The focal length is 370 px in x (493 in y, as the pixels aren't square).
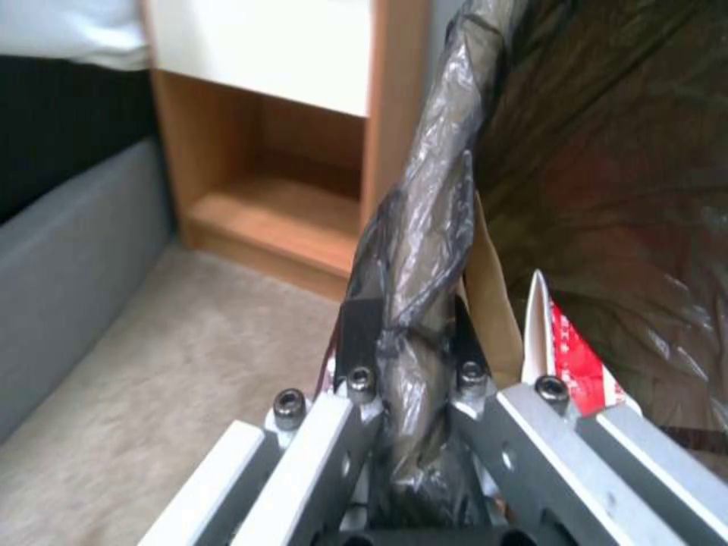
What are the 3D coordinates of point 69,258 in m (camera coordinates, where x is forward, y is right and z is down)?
(0.500, -0.397, -0.019)

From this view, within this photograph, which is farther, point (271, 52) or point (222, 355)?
point (222, 355)

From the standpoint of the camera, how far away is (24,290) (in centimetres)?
44.8

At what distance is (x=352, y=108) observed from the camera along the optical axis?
0.488 meters

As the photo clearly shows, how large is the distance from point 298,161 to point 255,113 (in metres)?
0.127

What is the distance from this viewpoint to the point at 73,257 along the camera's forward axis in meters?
0.506

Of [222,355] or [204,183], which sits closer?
[222,355]

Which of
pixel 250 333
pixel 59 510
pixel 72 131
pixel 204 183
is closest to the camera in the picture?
pixel 59 510

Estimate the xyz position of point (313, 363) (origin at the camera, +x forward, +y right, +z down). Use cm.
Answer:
(60.3, -8.1, 10.4)

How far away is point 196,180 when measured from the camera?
0.730 meters

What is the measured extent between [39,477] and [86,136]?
13.09 inches

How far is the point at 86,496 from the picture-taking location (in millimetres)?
439

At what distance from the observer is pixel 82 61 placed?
480 millimetres

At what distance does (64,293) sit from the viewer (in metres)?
0.502

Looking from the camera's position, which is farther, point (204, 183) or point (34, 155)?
point (204, 183)

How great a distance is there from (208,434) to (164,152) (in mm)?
390

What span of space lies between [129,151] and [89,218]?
4.26 inches

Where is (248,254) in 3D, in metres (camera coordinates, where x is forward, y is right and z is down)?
(0.730, -0.225, -0.034)

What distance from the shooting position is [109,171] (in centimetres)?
54.9

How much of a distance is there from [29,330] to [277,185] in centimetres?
47.3

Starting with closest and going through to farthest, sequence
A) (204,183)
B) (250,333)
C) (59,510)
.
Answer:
(59,510) < (250,333) < (204,183)

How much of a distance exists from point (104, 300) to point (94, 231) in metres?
0.085

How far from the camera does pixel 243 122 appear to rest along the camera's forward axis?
0.838 meters
